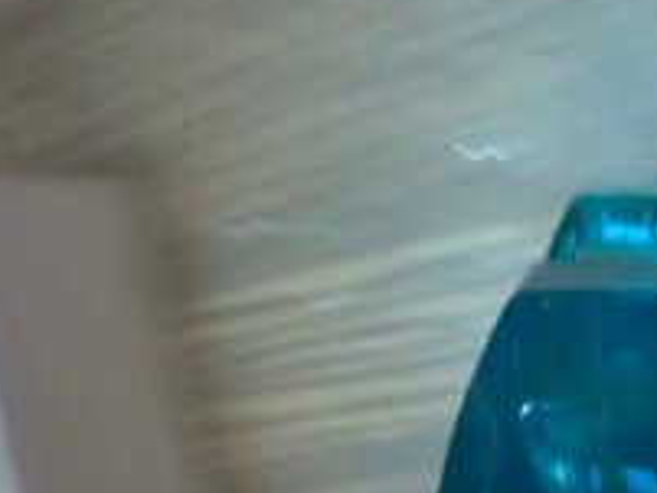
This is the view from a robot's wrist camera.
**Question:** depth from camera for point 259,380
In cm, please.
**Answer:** 34.2 centimetres

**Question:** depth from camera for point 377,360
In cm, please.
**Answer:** 33.0 centimetres

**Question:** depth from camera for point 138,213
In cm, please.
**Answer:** 34.1 centimetres

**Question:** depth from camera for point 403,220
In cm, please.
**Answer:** 32.4 centimetres

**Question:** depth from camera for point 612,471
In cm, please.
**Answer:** 9.8 centimetres

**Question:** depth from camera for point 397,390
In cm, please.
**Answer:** 32.8 centimetres

